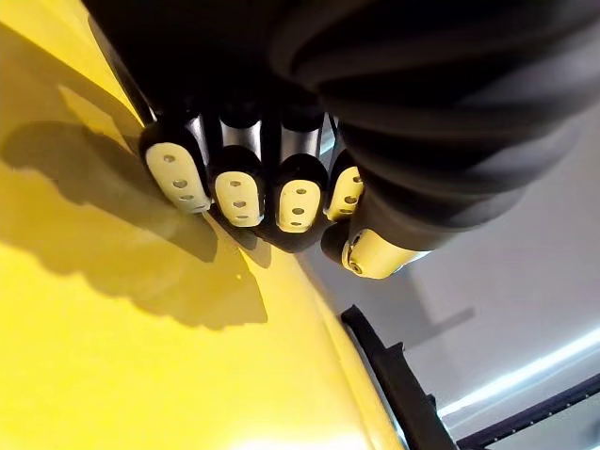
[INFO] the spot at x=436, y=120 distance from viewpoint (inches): 1.7
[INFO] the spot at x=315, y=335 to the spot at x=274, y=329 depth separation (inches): 2.3
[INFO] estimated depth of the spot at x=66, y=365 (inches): 1.8
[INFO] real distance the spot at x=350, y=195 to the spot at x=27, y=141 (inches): 3.4
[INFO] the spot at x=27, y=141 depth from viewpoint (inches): 2.6
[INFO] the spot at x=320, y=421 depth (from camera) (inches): 4.5
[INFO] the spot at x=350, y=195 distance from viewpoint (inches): 3.8
